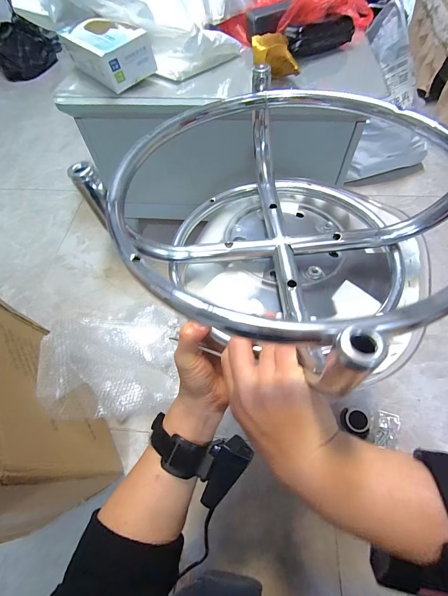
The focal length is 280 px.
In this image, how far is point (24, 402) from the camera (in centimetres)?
41.1

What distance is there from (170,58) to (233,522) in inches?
36.84

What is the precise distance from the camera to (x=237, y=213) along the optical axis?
39.0cm

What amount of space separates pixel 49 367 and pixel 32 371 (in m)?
0.041

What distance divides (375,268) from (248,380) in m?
0.223

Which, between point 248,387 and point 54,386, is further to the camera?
point 54,386

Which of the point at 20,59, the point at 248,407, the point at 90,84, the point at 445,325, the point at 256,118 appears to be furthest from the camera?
the point at 20,59

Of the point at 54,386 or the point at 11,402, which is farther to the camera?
the point at 54,386

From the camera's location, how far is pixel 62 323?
0.571 metres

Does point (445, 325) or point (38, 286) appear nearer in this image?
point (445, 325)

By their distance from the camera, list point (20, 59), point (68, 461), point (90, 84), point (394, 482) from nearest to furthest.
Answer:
point (394, 482) < point (68, 461) < point (90, 84) < point (20, 59)

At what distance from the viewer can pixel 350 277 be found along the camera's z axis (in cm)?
32.0

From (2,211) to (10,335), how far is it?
2.557ft

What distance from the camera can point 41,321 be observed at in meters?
0.794

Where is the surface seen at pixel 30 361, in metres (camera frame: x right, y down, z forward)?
(-0.348, 0.114, 0.512)

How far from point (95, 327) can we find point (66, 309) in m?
0.294

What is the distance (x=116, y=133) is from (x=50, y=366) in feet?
1.718

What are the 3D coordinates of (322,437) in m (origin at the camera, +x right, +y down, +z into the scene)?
(0.064, 0.091, 0.184)

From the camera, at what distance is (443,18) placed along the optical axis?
44.26 inches

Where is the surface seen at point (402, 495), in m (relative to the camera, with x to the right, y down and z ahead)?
(0.100, 0.110, 0.158)

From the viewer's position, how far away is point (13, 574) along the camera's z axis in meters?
0.528

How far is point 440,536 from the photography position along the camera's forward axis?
147 millimetres

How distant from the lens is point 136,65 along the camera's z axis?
54.1 centimetres
